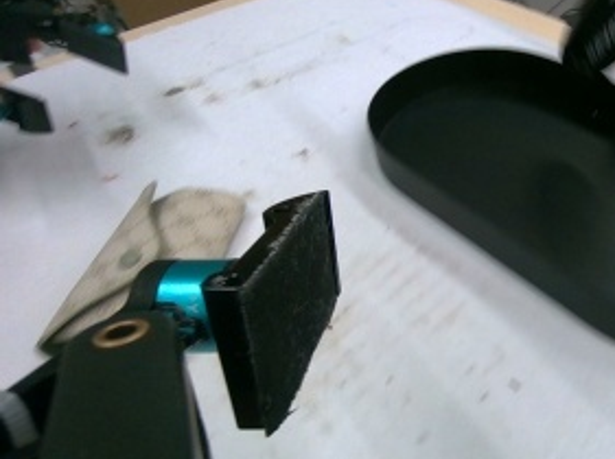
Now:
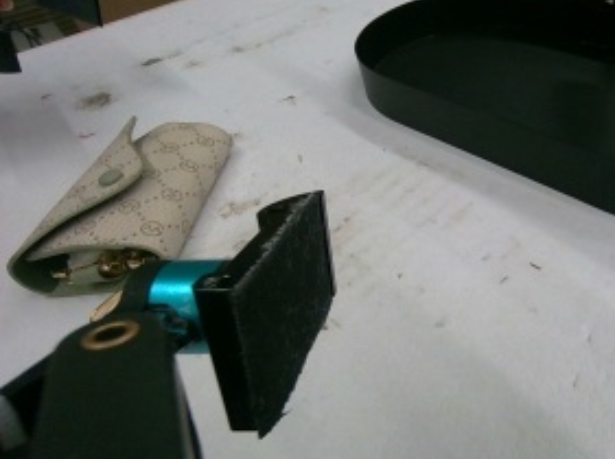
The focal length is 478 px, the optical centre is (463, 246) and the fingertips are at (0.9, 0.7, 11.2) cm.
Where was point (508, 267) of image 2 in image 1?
[490, 383]
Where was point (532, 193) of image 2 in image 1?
[521, 298]
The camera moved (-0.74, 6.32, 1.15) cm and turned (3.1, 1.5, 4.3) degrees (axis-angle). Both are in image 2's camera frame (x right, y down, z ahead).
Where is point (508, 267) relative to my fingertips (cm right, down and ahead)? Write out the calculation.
Same point in image 1: (490, 383)
Lens distortion: small
With the camera's turn undone = (490, 383) rotated by (-3.1, -1.5, -4.3) degrees = (489, 409)
Parallax in y = 409 - 267 = 142 px
Pixels from centre = 409 - 246 = 163 px
Depth = (focal length * move down - pixels from centre * move ahead) / parallax = (478 * 6.32 - 163 * 1.15) / 142 = (3020.96 - 187.45) / 142 = 2833.51 / 142 = 20.0 cm
Right of the camera = (x - centre x) * depth / focal length = (508 - 463) * 20.0 / 478 = 1.9 cm
Down from the camera = (y - centre y) * depth / focal length = (267 - 246) * 20.0 / 478 = 0.9 cm
From the fingertips = (right, down, depth) - fingertips = (1.9, 0.9, 20.0) - (0.9, 0.7, 11.2) = (1.0, 0.2, 8.8) cm
Between the fingers? no
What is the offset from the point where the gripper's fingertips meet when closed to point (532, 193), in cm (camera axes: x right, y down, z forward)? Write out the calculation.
Same point in image 1: (521, 298)
Lens distortion: small
With the camera's turn undone = (521, 298) rotated by (-3.1, -1.5, -4.3) degrees = (513, 320)
Parallax in y = 320 - 193 = 127 px
Pixels from centre = 320 - 246 = 74 px
Depth = (focal length * move down - pixels from centre * move ahead) / parallax = (478 * 6.32 - 74 * 1.15) / 127 = (3020.96 - 85.1) / 127 = 2935.86 / 127 = 23.1 cm
Right of the camera = (x - centre x) * depth / focal length = (532 - 463) * 23.1 / 478 = 3.3 cm
Down from the camera = (y - centre y) * depth / focal length = (193 - 246) * 23.1 / 478 = -2.6 cm
From the fingertips = (right, down, depth) - fingertips = (3.3, -2.6, 23.1) - (0.9, 0.7, 11.2) = (2.4, -3.3, 11.9) cm
Between the fingers? no
